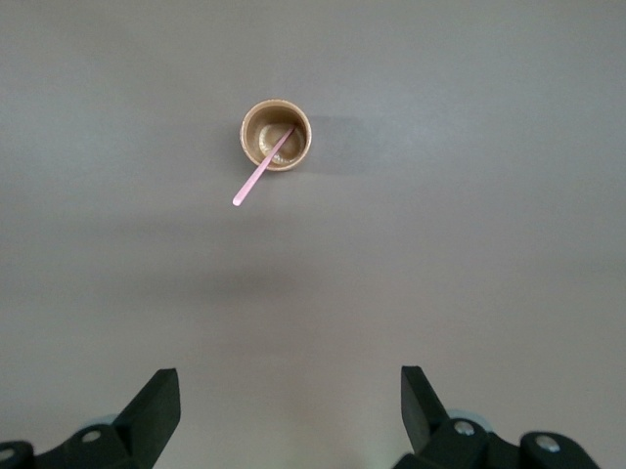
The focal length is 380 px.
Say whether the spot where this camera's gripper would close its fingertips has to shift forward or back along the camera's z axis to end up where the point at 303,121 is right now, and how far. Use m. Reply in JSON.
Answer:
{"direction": "forward", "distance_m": 0.268}

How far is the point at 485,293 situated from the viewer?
1.929 feet

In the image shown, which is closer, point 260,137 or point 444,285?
point 260,137

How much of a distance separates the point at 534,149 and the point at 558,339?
0.31 meters

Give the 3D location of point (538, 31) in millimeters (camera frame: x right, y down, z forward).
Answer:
(306, -281, 514)

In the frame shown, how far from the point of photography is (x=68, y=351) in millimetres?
619

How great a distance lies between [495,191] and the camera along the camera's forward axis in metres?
0.56

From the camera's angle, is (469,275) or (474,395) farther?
(474,395)

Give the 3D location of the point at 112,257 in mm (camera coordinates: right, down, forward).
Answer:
(-316, 33, 586)

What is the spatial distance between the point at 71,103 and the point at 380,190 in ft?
1.52

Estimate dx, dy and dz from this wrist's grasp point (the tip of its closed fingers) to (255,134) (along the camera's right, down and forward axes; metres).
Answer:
(-0.070, -0.197, 0.345)

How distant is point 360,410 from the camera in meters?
0.63

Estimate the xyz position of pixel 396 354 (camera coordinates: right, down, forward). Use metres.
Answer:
(0.131, 0.191, 0.611)

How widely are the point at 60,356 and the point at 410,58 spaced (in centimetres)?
71.9

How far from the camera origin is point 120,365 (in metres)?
0.62

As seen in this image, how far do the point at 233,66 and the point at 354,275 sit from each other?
1.151 ft

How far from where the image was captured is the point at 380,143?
1.792 feet

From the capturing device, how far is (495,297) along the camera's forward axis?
0.59m

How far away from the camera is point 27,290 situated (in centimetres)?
59.8

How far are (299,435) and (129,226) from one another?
446mm

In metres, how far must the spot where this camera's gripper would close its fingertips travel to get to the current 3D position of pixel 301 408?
0.53

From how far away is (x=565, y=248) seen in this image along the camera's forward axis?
0.57 meters

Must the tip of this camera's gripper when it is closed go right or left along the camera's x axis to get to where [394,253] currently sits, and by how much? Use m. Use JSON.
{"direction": "right", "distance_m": 0.131}

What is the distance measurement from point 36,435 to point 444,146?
2.725ft

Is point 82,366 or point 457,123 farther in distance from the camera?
point 82,366
